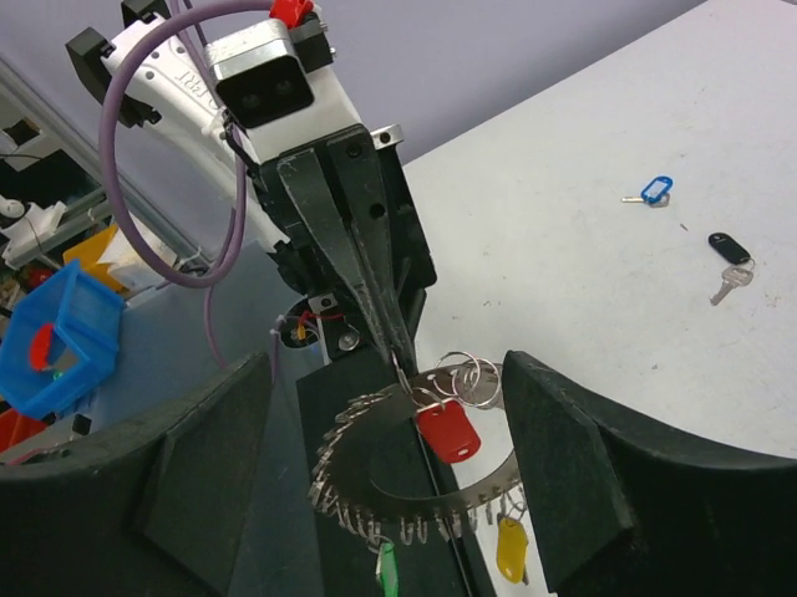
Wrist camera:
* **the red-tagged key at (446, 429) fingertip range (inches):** 3.8
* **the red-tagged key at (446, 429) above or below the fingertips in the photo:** below
